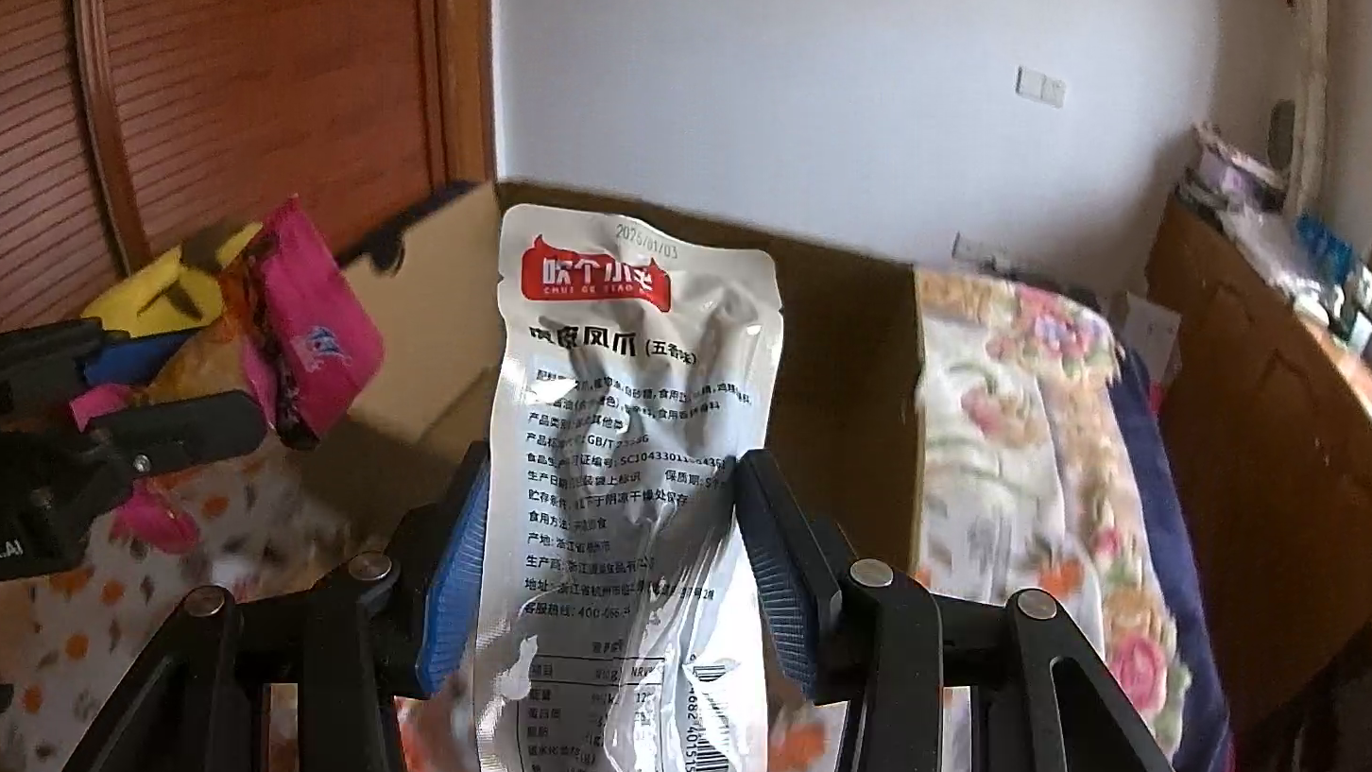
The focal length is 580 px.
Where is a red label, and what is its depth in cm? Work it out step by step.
Position in the image: (557, 275)
Opposite edges: (521, 266), (669, 279)
Apparent span = sqrt((669 - 521)^2 + (279 - 266)^2) = 149 px
Real span: about 3.6 cm
Depth = focal length * real span / apparent span = 580 * 3.6 / 149 = 14.0 cm
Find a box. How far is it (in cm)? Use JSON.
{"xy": [358, 471], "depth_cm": 24.3}
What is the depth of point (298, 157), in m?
0.847
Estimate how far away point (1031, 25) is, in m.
1.288
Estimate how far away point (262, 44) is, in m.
0.711
